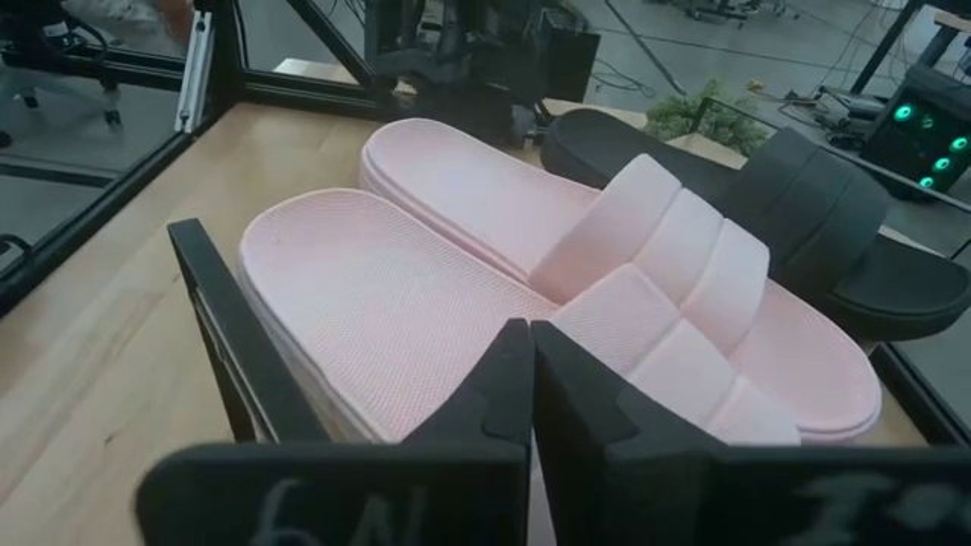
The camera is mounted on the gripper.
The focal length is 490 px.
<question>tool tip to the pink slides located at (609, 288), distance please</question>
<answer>4.8 cm</answer>
